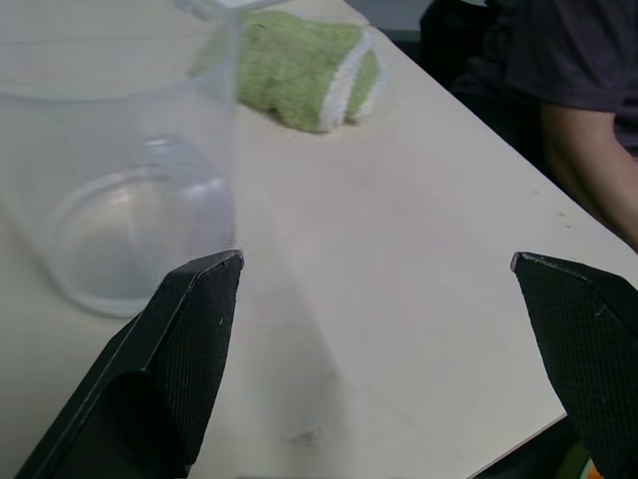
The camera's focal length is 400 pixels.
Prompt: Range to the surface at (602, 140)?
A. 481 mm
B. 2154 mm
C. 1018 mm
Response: A.

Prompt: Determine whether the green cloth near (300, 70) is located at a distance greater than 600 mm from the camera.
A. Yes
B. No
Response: B.

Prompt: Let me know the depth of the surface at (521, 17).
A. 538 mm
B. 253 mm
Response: A.

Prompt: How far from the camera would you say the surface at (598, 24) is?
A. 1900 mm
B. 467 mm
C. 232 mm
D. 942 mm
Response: B.

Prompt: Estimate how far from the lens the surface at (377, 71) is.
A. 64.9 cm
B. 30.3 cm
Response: B.

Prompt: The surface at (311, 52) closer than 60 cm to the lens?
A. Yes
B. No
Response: A.

